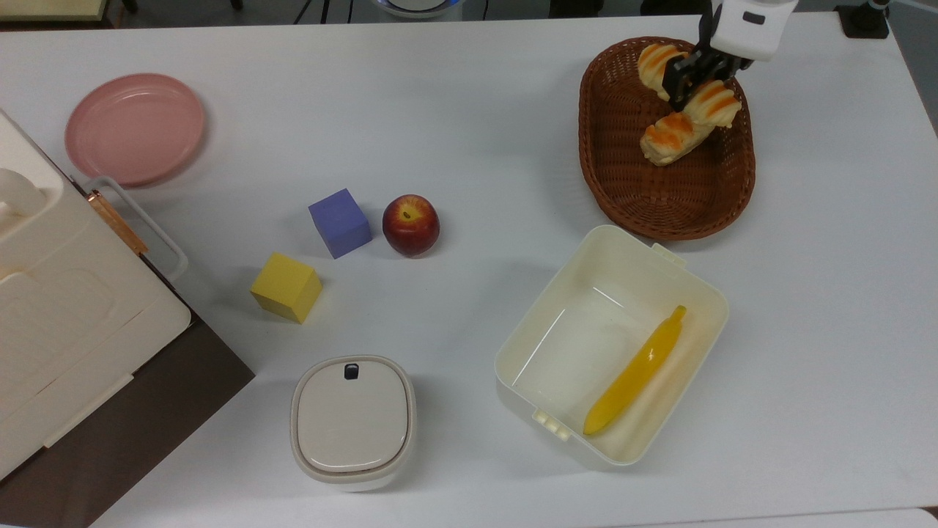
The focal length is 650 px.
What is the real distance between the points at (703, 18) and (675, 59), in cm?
5.2
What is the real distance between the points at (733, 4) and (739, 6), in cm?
0.6
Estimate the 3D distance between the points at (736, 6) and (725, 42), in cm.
3.5
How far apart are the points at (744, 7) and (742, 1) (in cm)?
0.7
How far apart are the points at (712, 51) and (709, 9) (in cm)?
4.9
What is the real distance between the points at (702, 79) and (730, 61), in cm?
4.1
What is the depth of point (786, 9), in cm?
64.9
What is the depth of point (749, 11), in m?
0.65
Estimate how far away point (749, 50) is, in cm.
65.7
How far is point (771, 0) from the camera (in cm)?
64.9
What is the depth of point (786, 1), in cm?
64.9
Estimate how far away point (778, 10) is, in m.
0.65
